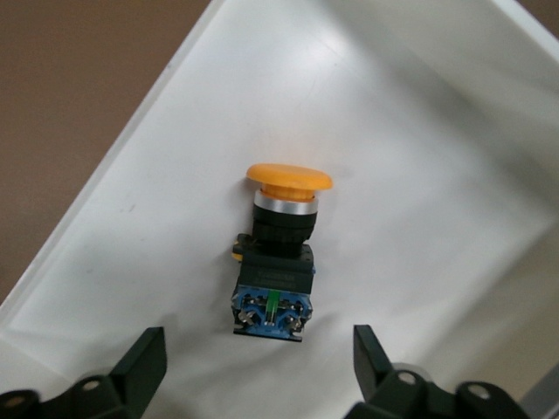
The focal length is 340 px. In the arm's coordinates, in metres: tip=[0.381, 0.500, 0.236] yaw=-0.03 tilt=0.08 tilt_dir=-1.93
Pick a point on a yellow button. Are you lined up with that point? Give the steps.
Yellow button: pixel (286, 182)
Spot straight below the gripper: (259, 333)
Offset right in the picture: about 0.014 m
Offset up in the picture: about 0.073 m
Picture right, in the arm's axes = (cos(yaw), sin(yaw)) = (cos(-0.03), sin(-0.03)) = (1.000, -0.030)
Picture up, in the arm's axes = (-sin(yaw), cos(yaw)) = (0.030, 1.000)
Move = offset right * picture right + offset up * picture up = 0.014 * (1.000, -0.030) + 0.073 * (0.030, 1.000) = (0.016, 0.073) m
Target = tip + move = (0.381, 0.500) + (0.016, 0.073) = (0.397, 0.573) m
Distance to move = sqrt(0.016^2 + 0.073^2) = 0.075 m
Lined up (within 0.02 m)? 0.075 >= 0.02, so no
